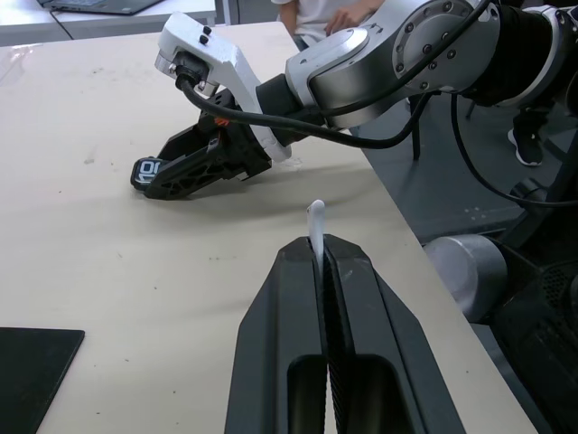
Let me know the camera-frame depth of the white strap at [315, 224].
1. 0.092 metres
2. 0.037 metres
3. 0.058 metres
1
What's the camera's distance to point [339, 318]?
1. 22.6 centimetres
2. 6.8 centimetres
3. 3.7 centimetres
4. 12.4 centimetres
2
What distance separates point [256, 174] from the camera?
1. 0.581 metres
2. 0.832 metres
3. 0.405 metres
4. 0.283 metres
4
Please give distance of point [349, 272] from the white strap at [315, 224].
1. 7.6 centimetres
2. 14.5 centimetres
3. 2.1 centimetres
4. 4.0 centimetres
3
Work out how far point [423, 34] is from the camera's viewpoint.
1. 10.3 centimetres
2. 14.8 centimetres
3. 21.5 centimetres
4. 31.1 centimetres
3
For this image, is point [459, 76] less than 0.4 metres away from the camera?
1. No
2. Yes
2
